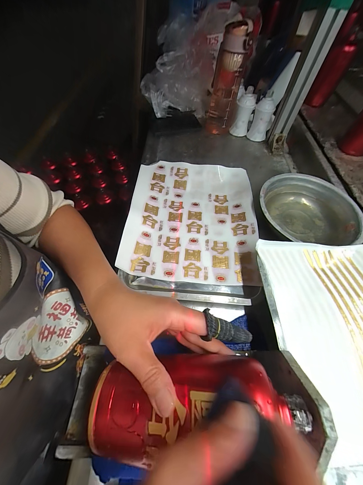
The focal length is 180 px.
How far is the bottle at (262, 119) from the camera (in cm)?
54.9
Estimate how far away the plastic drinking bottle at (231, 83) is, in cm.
51.6
